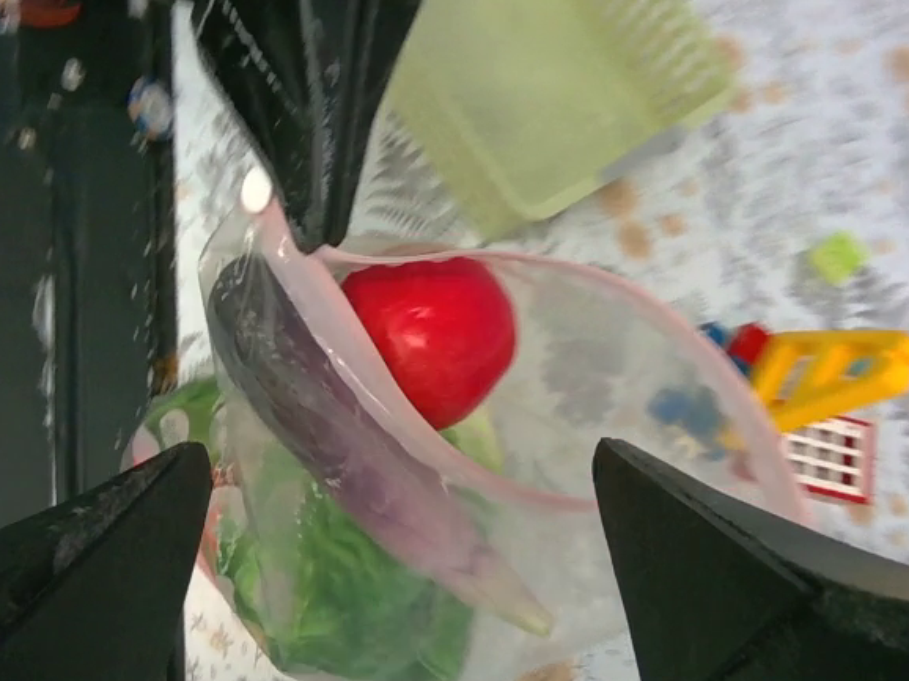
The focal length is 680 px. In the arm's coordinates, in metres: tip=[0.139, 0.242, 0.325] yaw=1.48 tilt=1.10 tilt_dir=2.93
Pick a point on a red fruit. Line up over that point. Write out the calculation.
Red fruit: pixel (433, 305)
Going straight down, the gripper lands at: (354, 472)
Gap right in the picture ≈ 0.027 m
Gap up in the picture ≈ 0.056 m
Picture right, in the arm's axes = (cos(yaw), sin(yaw)) = (cos(1.48), sin(1.48)) = (0.091, 0.996)
Picture up, in the arm's axes = (-sin(yaw), cos(yaw)) = (-0.996, 0.091)
Move = gap right · picture right + gap up · picture up = 0.027 · (0.091, 0.996) + 0.056 · (-0.996, 0.091) = (-0.053, 0.032) m
Goal = tip + move = (0.139, 0.242) + (-0.053, 0.032) = (0.086, 0.274) m
Distance to move = √((-0.053)² + 0.032²) = 0.062 m
Lined up before moving (within 0.02 m)? 0.062 ≥ 0.02, so no
